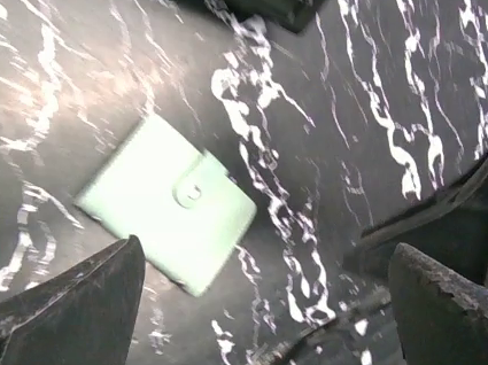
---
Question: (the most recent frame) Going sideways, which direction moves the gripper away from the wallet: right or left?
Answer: right

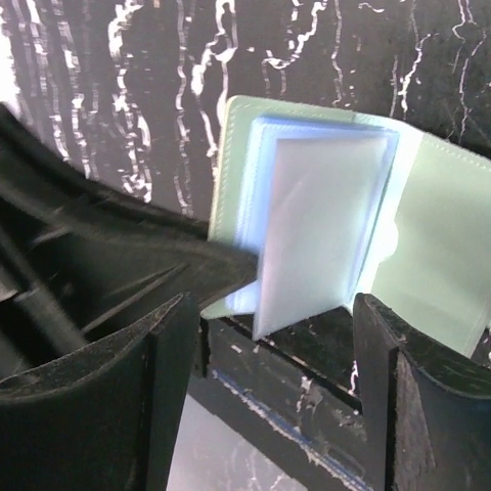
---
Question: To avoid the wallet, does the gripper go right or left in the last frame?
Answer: left

